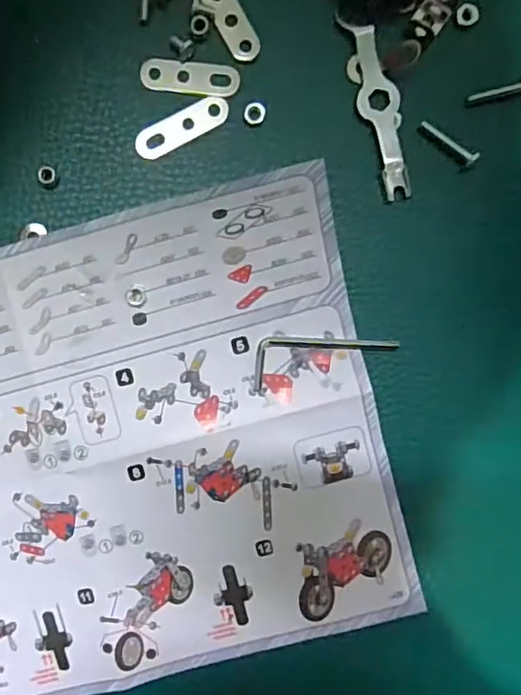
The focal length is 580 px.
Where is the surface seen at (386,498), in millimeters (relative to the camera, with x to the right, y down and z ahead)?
(44, 56, 220)

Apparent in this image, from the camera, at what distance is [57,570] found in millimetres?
205

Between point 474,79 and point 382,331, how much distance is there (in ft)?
0.296

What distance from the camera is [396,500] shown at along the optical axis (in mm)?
221

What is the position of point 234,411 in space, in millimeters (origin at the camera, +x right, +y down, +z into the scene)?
(-11, 24, 212)

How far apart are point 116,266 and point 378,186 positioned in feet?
0.314

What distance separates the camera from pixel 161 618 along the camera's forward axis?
0.211 m

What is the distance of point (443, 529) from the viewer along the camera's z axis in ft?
0.738

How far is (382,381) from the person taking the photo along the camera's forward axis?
220mm

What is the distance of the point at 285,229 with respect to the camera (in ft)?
0.672

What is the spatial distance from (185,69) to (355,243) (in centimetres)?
8.5

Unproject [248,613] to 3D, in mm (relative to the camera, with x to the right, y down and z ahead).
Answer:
(-6, 100, 215)

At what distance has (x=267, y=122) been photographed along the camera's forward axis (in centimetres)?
21.1

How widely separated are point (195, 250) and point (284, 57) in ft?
0.237

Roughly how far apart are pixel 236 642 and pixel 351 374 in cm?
10.9

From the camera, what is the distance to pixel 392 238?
0.218 metres

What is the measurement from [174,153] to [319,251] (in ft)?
0.203

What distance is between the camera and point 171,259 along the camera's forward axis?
0.206 meters
